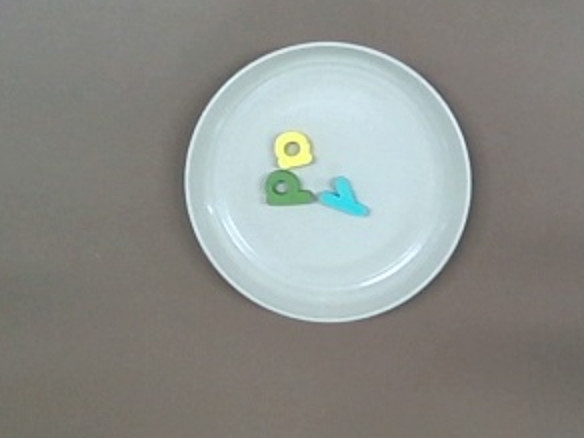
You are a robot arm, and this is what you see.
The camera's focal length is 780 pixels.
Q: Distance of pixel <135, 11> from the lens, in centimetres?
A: About 55.0 centimetres from the camera.
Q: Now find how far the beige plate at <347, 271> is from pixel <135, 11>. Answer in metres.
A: Looks like 0.236 metres.
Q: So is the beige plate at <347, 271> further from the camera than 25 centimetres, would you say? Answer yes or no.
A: Yes
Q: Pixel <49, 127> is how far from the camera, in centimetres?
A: That's 57.5 centimetres.
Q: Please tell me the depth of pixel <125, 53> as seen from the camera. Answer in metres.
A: It's about 0.558 metres away.
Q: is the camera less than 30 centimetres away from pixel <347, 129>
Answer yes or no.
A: No
